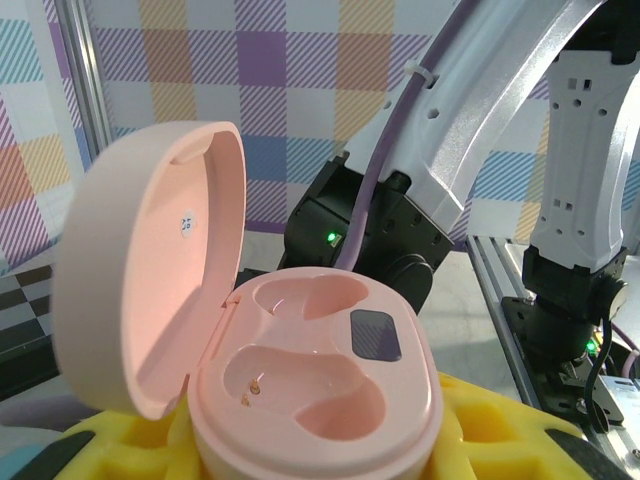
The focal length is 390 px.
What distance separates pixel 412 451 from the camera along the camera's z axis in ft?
0.21

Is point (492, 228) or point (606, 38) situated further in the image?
point (492, 228)

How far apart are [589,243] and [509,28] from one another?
25.3 cm

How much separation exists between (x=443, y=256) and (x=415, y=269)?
0.03 m

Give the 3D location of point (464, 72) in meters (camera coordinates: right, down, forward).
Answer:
(0.073, -0.083, 0.191)

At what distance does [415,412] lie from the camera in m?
0.07

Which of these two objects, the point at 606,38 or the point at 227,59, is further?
the point at 227,59

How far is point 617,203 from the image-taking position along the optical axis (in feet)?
1.13

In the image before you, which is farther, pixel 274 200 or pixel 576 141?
pixel 274 200

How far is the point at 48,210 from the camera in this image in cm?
69.7

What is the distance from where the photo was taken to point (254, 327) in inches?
3.44

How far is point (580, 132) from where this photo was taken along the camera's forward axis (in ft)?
1.00

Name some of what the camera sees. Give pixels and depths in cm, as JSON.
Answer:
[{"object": "open pink charging case", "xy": [319, 385], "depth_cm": 7.7}]

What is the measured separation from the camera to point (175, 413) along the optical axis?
0.253ft

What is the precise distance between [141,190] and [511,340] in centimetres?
50.8

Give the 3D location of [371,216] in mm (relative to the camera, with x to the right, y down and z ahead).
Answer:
(28, -12, 190)

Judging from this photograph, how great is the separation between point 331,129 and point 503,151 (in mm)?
301

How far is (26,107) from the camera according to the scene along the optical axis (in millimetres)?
637
